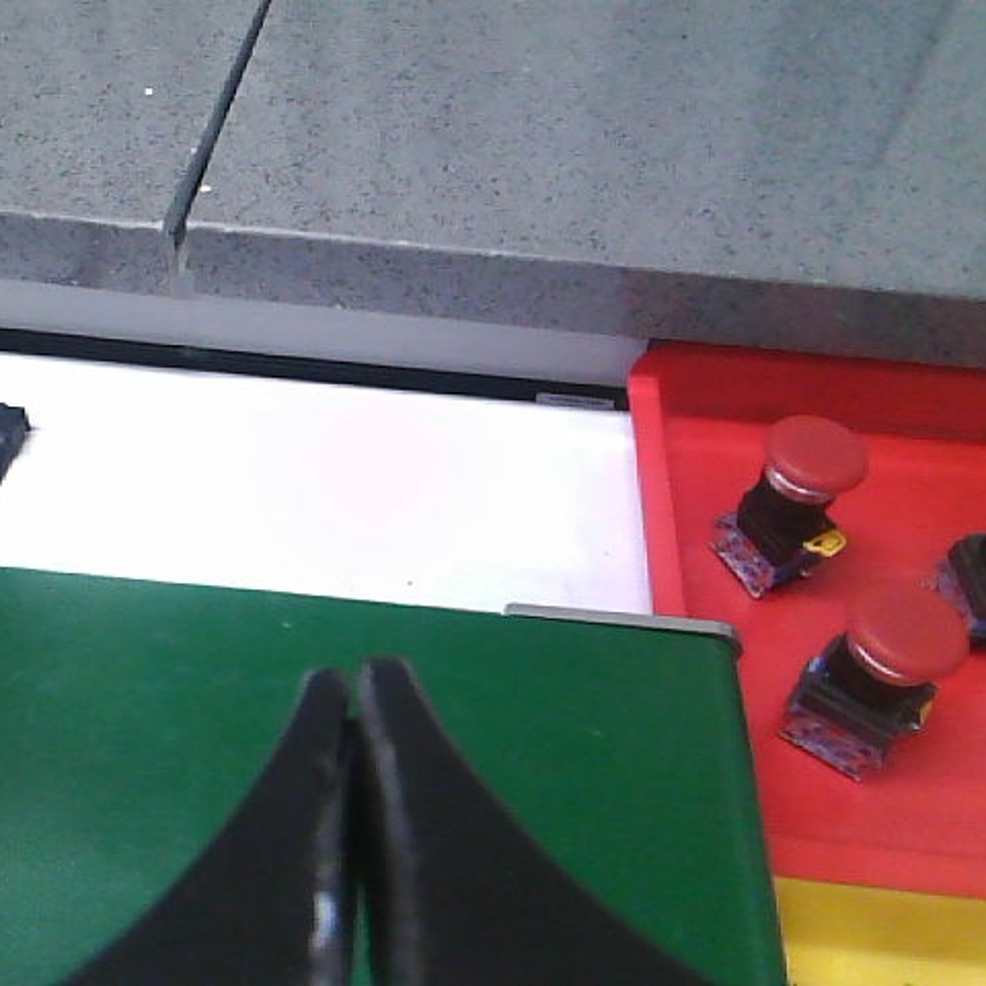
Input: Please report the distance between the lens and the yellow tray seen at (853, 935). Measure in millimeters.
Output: 335 millimetres
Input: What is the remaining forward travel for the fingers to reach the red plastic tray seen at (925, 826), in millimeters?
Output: 201 millimetres
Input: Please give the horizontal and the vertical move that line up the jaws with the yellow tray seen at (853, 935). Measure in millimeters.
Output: Right by 162 millimetres; down by 190 millimetres
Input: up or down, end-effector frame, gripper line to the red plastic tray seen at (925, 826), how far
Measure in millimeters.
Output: Down by 177 millimetres
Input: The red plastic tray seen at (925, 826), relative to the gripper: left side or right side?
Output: Right
